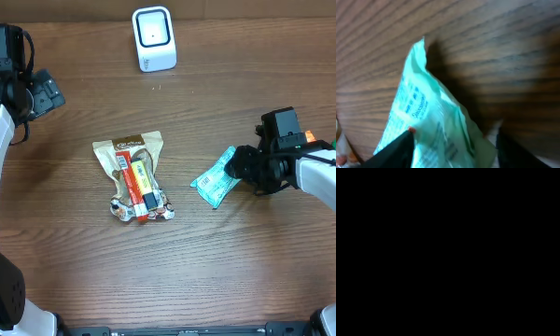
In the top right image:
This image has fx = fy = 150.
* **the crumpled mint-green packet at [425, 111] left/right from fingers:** 0.02 metres to the left.
